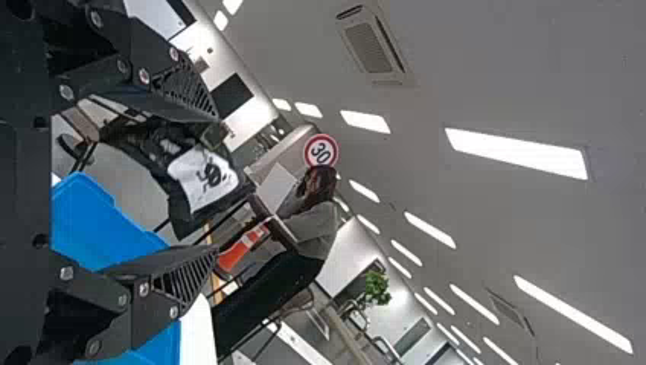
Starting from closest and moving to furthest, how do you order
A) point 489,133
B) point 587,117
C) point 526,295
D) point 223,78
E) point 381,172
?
point 587,117
point 489,133
point 526,295
point 381,172
point 223,78

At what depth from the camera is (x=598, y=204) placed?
237.8 cm

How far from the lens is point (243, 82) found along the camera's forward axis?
7095 mm

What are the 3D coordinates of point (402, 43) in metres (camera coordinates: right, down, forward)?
(0.657, -1.206, 2.875)

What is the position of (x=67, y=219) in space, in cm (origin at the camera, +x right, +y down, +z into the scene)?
(-42.4, 6.3, 53.5)

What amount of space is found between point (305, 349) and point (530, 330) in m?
3.42

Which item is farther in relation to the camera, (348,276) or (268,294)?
(348,276)

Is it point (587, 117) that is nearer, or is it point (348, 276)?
point (587, 117)

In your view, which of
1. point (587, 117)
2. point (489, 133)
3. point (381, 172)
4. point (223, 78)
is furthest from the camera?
point (223, 78)

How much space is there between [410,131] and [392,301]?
4825mm

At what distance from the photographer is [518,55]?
206.0cm

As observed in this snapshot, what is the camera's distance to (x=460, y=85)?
2668 millimetres

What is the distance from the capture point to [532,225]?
3.18 m

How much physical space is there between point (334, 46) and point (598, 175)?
2.86 metres

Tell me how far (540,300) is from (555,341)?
1.12 metres

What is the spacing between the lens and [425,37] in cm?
260.7

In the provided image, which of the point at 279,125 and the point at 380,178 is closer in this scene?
the point at 380,178

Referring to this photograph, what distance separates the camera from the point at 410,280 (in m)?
7.51

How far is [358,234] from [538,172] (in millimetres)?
5242

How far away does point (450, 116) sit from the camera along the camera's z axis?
3060mm

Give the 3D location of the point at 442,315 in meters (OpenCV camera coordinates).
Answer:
(2.559, 3.001, 7.327)

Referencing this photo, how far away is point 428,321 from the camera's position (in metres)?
7.33

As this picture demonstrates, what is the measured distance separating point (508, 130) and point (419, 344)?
19.728 ft
